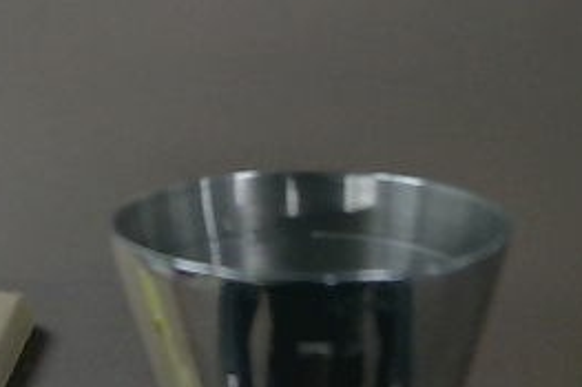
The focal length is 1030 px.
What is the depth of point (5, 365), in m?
0.36
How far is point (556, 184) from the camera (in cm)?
39.1
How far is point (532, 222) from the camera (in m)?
0.38
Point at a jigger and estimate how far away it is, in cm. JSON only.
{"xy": [306, 301], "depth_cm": 10.7}
